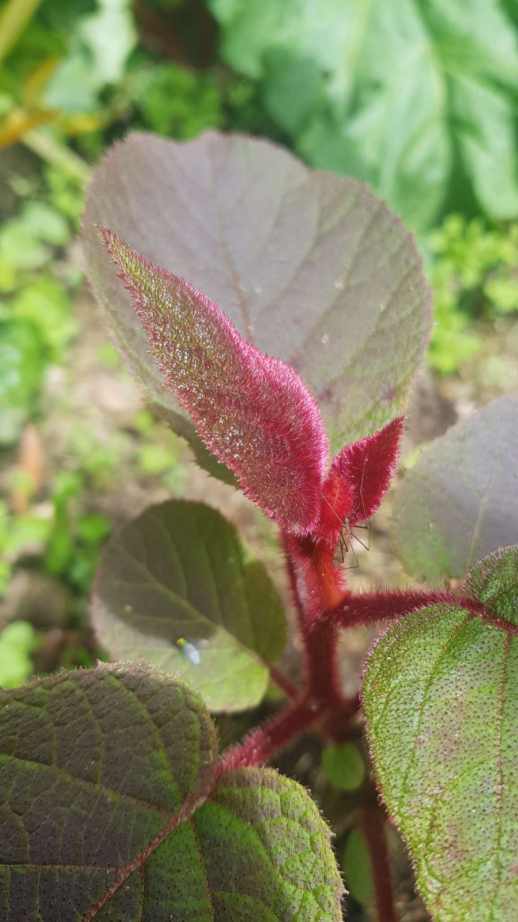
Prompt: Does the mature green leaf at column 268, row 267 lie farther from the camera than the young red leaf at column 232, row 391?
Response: Yes

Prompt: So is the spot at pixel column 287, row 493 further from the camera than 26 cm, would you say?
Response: No

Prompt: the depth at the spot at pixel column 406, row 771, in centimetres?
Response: 14.0 cm

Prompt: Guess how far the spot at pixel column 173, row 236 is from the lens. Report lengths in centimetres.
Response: 20.2 cm

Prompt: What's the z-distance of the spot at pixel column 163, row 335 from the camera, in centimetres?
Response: 14.1 cm

